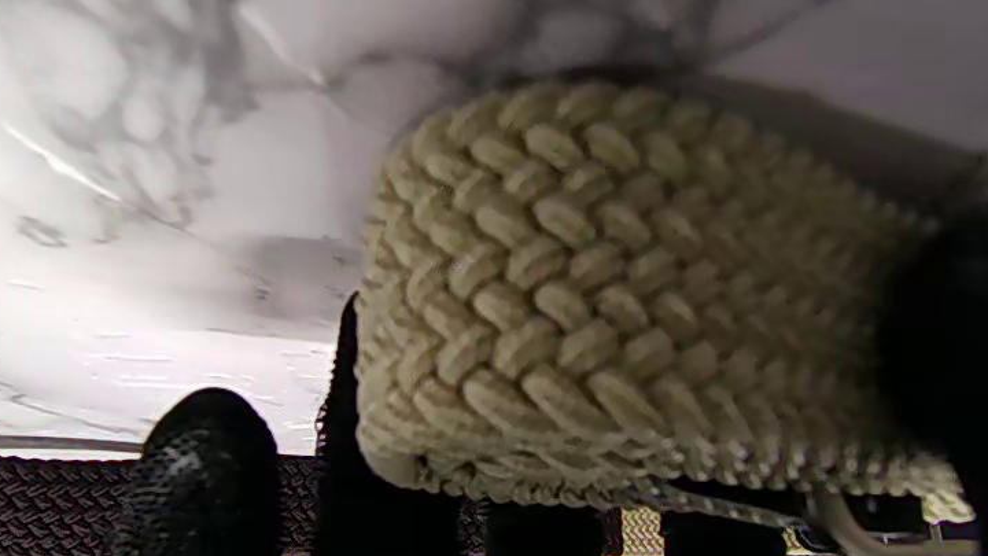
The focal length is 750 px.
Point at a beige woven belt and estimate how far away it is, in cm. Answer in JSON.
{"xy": [626, 271], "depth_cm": 6.6}
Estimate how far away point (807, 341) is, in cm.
7.4
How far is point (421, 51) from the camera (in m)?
0.065
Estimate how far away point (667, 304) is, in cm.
6.7
